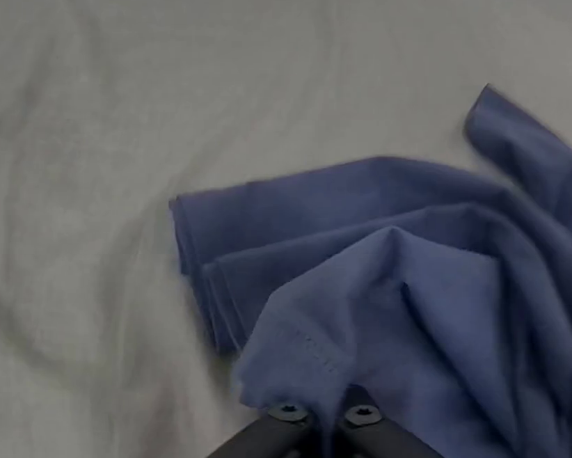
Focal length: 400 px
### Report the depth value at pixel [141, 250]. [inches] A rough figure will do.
7

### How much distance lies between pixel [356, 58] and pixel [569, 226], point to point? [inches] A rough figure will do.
8

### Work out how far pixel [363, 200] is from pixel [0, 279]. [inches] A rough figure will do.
7

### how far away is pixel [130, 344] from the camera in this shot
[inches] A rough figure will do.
6

